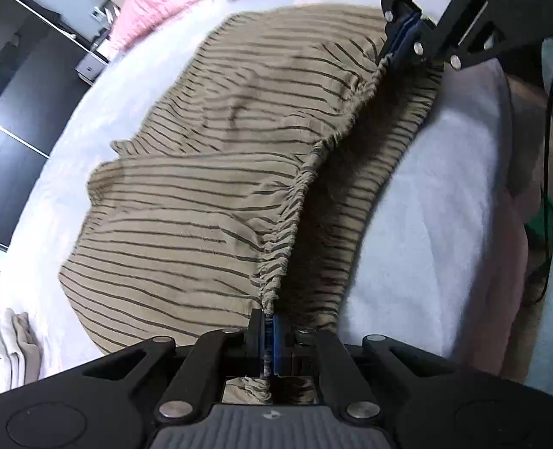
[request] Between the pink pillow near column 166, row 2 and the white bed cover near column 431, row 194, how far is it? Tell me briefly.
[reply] 1023 millimeters
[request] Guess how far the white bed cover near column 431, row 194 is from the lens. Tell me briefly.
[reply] Somewhere near 162 millimeters.
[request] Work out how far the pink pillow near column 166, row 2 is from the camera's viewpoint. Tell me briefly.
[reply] About 785 millimeters.
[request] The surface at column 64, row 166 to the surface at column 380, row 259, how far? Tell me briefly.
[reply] I'd say 896 millimeters.
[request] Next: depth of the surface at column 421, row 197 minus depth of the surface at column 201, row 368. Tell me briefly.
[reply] Depth difference is 90 millimeters.
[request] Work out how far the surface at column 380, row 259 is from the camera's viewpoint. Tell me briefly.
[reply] Looks like 163 millimeters.
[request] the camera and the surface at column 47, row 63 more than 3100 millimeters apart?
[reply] No.
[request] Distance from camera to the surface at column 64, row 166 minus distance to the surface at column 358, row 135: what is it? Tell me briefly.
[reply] Roughly 555 millimeters farther from the camera.
